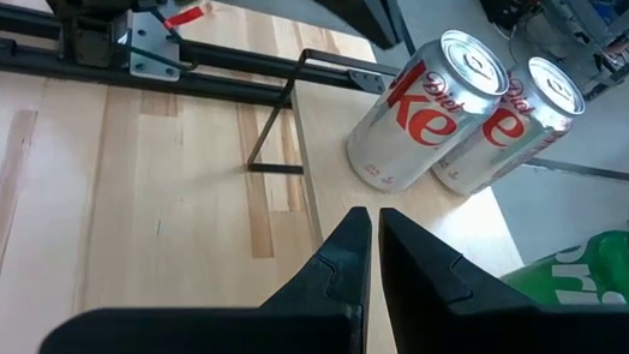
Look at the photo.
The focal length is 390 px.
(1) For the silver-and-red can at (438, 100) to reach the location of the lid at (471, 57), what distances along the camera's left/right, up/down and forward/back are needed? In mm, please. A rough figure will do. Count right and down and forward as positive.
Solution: [+23, -29, +7]
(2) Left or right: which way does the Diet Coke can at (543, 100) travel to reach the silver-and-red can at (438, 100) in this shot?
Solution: left
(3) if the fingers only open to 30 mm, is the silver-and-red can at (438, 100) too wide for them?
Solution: Yep
